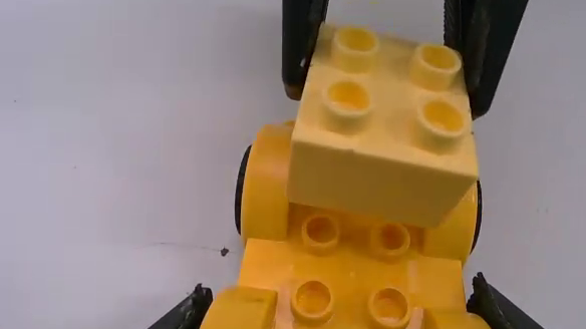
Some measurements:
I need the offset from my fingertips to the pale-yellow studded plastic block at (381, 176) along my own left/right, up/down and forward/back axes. Right 0.9 cm; up 4.0 cm; back 0.7 cm.
